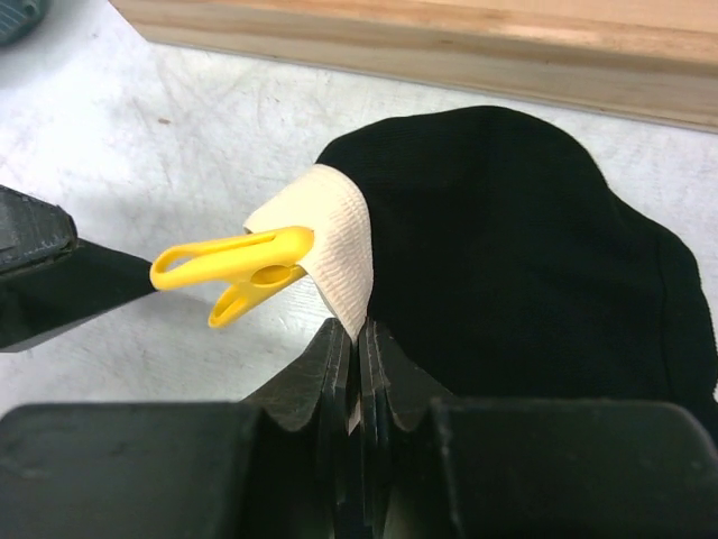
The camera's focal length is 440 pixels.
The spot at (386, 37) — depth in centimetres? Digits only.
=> 25.2
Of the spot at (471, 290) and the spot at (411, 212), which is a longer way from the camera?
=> spot at (471, 290)
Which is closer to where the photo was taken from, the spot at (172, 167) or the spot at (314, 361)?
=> spot at (314, 361)
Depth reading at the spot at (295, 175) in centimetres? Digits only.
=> 28.8
